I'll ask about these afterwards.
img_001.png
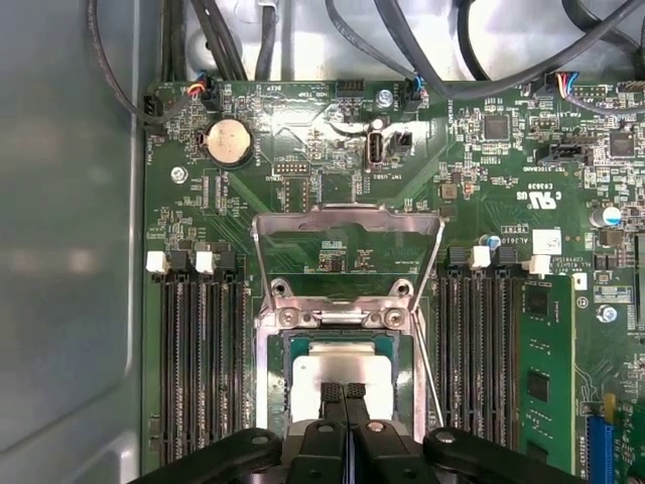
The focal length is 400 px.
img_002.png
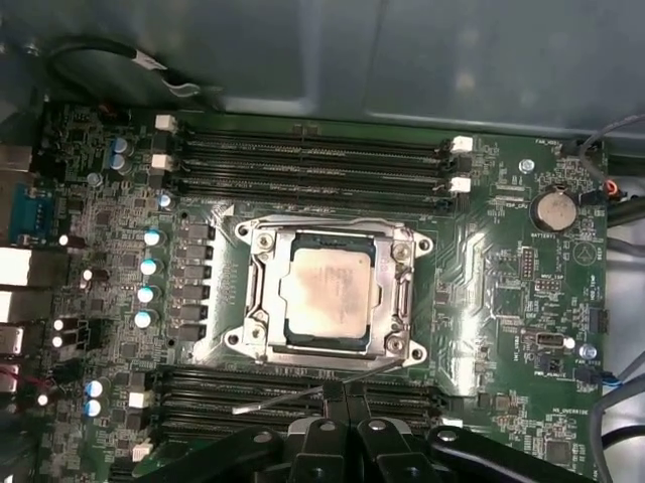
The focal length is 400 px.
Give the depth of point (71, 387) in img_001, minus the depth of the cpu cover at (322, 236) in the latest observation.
-2.8 inches.
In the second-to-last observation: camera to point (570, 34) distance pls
7.8 inches.
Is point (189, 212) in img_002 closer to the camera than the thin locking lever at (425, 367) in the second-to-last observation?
Nope.
